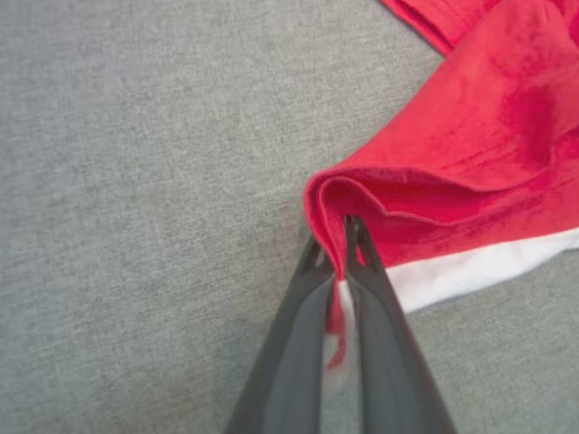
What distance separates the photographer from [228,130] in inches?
4.71

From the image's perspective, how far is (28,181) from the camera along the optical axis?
0.113 metres

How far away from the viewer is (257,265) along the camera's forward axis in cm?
11.1

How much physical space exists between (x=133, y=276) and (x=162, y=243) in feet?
0.043

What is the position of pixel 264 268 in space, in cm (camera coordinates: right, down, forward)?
(-0.8, 1.8, 11.1)

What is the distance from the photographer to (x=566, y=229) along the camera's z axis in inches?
4.66

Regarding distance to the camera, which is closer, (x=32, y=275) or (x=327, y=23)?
(x=32, y=275)

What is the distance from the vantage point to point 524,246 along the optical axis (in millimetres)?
117

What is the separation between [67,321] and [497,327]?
0.147m

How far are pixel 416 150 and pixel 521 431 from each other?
11.2 centimetres

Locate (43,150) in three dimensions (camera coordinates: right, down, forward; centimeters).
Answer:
(-8.3, -2.2, 11.5)

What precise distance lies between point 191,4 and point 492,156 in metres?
0.138

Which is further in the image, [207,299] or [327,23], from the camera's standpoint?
[327,23]

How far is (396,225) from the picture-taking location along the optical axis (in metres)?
0.114

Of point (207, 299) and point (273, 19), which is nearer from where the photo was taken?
point (207, 299)

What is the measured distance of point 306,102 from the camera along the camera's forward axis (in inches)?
4.85

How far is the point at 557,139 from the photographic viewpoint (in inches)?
4.69

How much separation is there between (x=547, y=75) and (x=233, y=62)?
132mm

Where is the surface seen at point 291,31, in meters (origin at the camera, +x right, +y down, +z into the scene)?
(0.001, -0.077, 0.130)

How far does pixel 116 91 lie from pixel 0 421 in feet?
0.362

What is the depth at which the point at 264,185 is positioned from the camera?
0.116 m
